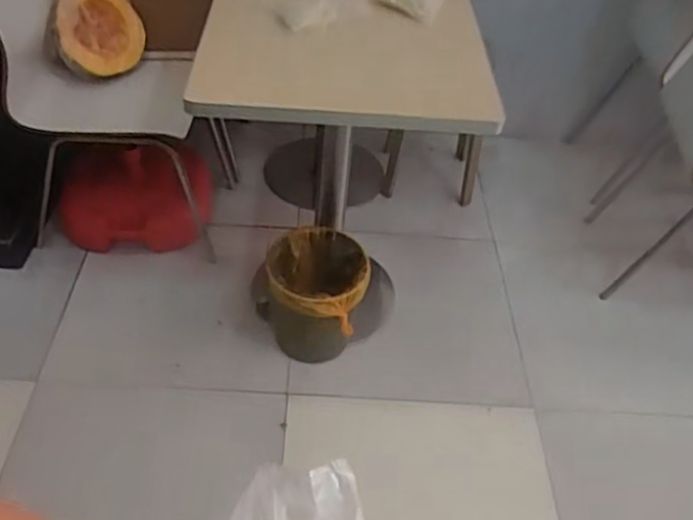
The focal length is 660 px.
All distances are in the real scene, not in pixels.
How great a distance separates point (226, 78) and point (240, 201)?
0.51 metres

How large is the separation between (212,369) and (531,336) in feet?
2.77

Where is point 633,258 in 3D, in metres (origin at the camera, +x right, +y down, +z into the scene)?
(0.827, -0.001, 1.942)

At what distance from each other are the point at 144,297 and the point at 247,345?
32.9 cm

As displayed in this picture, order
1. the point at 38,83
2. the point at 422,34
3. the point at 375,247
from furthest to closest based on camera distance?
the point at 375,247
the point at 38,83
the point at 422,34

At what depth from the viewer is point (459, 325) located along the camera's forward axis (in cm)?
179.7

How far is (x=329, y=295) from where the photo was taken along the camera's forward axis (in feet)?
4.82

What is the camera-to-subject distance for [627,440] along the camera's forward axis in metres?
1.52

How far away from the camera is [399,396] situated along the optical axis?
1.59 m

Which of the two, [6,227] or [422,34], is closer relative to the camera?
[422,34]

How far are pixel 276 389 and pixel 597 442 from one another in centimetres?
75.6

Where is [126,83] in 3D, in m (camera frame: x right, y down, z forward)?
(-0.575, -0.458, 1.707)

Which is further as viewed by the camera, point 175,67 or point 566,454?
point 175,67

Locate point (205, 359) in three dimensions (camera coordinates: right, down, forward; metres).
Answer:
(-0.358, 0.252, 1.639)

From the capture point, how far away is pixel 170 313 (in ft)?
5.70

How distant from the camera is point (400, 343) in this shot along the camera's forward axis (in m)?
1.73

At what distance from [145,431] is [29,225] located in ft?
1.96

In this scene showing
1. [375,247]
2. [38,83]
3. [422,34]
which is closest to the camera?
[422,34]

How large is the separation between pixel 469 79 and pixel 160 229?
2.980 ft

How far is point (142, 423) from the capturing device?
1.54 m

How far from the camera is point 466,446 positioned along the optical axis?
149.1 centimetres

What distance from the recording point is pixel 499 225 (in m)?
2.04
